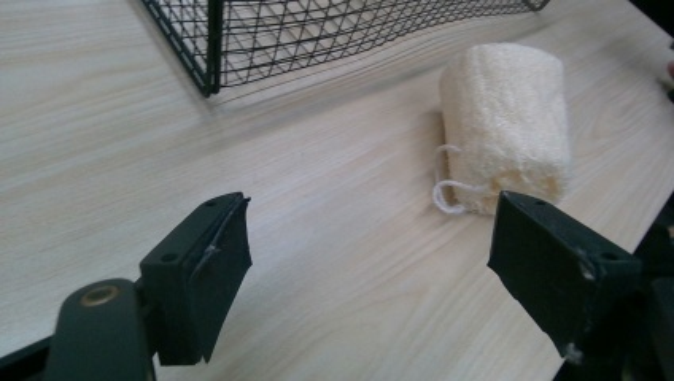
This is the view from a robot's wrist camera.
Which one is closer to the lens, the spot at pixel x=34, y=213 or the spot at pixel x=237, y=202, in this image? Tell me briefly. The nearer one is the spot at pixel x=237, y=202.
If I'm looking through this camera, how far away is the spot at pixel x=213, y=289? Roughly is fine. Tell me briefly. Approximately 8 centimeters.
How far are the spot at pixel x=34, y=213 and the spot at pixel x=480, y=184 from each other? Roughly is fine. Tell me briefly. ~19 centimeters
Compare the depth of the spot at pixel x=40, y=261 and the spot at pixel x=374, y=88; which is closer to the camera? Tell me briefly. The spot at pixel x=40, y=261 is closer to the camera.
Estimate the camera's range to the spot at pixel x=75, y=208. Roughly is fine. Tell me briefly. It's roughly 14 centimeters from the lens.
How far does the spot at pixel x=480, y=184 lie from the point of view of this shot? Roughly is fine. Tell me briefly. Its depth is about 17 centimeters.
